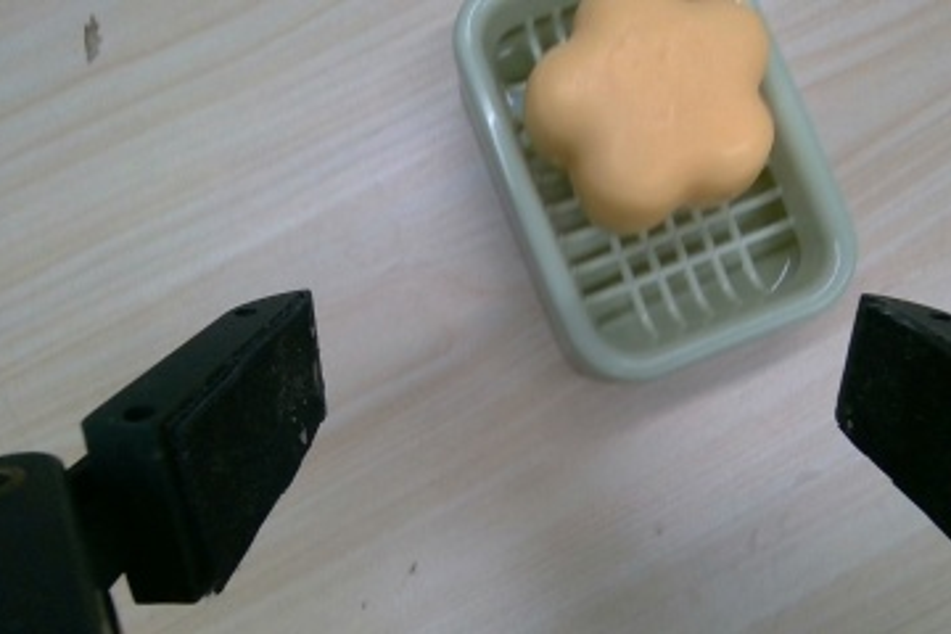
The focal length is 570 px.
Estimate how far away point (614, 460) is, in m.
0.184
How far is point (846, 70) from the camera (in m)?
0.191
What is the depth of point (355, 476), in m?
0.183
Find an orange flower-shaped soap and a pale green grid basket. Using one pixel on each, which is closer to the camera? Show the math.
Orange flower-shaped soap: pixel (648, 117), depth ~ 14.6 cm
Pale green grid basket: pixel (672, 294), depth ~ 17.5 cm
Depths: 14.6 < 17.5
Answer: orange flower-shaped soap
